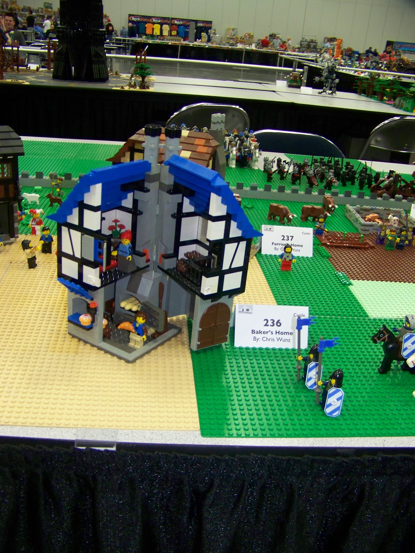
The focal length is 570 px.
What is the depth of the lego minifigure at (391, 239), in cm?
105.1
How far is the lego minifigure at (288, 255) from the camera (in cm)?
91.3
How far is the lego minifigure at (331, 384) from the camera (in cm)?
57.2
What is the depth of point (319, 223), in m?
1.063
